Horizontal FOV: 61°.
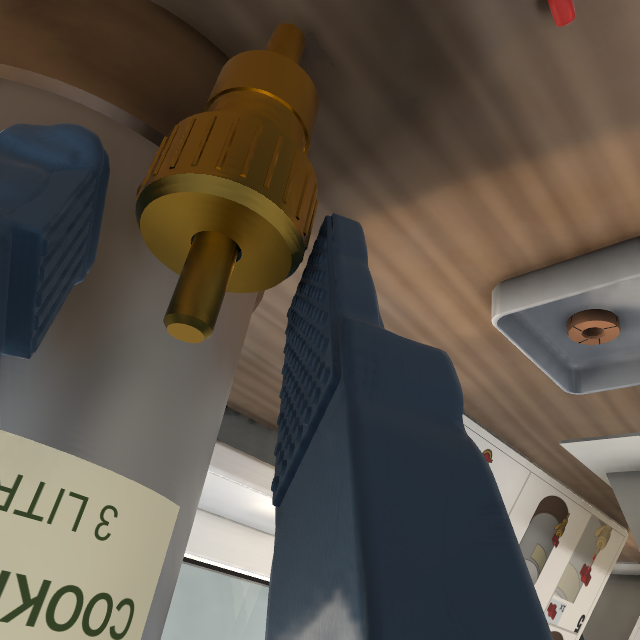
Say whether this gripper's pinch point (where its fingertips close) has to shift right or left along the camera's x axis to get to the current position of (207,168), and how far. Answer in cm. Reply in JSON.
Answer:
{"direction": "left", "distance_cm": 1.8}

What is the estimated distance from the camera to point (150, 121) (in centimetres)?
18.4

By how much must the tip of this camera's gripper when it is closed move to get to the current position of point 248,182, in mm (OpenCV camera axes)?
(-10, -12, -37)

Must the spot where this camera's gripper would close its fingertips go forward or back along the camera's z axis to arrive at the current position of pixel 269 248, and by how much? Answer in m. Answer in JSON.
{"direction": "back", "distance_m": 0.027}

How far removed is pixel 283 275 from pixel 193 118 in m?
0.039

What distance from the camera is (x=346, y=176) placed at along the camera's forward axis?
0.264 m

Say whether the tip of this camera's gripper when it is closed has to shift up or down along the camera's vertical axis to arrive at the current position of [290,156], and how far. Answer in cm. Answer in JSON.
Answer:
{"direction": "up", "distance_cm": 2.0}

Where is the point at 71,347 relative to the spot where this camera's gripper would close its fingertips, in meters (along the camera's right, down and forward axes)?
(-0.063, 0.022, 0.003)

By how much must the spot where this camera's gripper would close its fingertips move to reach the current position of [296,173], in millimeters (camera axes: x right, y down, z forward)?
(-1, -17, -27)

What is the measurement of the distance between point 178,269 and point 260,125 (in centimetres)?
3.9

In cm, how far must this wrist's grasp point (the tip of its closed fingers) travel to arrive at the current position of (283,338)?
27.2

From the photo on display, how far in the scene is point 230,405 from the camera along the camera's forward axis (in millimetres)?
554

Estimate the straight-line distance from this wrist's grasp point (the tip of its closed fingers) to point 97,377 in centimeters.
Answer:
6.5

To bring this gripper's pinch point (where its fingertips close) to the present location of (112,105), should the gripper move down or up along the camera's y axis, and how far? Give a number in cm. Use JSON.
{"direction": "up", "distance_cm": 5.6}

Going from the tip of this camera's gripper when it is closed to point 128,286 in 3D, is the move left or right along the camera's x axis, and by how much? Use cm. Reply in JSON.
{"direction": "left", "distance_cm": 5.4}

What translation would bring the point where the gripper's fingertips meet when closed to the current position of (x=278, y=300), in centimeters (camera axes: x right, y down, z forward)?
(-2.4, 0.2, 22.5)

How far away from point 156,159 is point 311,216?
3.6cm

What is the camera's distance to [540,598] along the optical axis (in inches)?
23.37

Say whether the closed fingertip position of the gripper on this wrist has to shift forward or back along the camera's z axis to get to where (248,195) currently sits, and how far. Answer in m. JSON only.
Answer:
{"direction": "back", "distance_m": 0.037}

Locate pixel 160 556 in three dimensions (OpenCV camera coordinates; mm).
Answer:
(-48, 72, 165)
